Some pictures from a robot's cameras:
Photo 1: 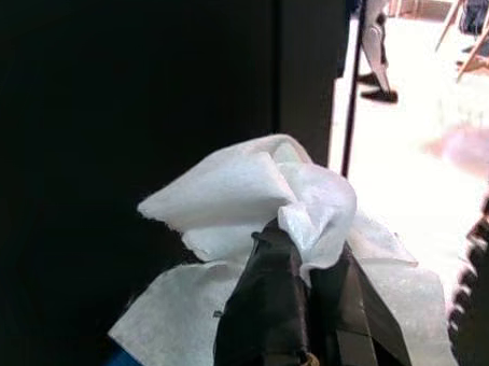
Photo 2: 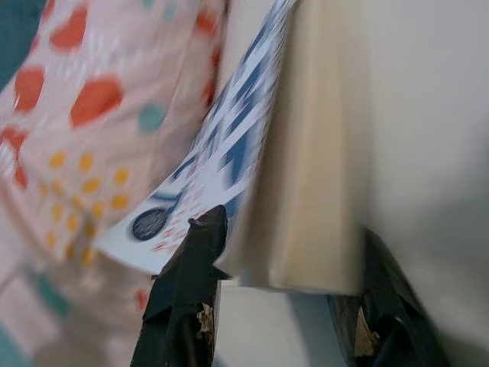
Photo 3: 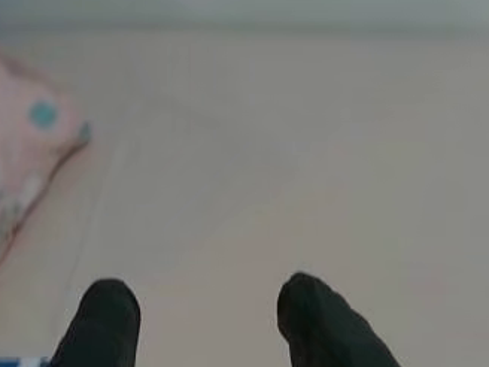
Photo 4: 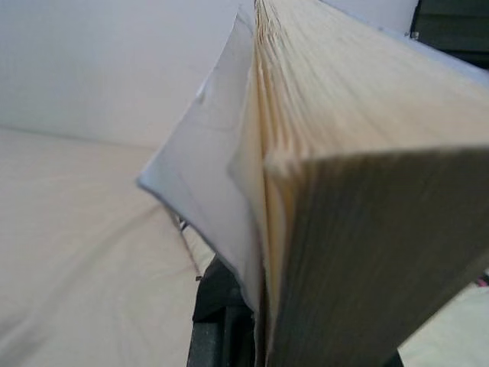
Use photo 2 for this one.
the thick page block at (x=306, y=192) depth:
7.9 cm
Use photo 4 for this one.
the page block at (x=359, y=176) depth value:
4.6 cm
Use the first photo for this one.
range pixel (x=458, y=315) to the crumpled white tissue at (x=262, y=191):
79.2 cm
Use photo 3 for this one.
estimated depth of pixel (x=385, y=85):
88.7 cm
